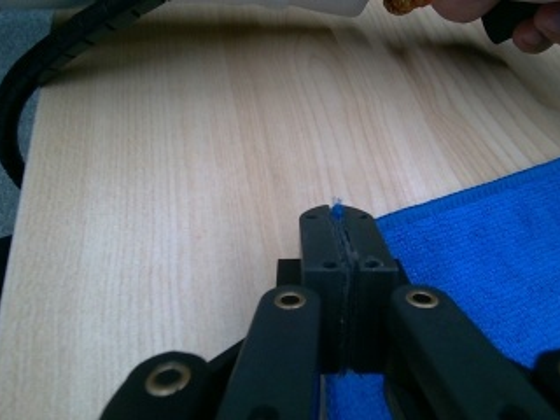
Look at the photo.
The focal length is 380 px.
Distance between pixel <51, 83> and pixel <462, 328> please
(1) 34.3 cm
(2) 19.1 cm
2
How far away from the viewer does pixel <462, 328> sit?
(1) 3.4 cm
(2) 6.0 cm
2
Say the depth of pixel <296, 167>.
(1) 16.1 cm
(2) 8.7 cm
1
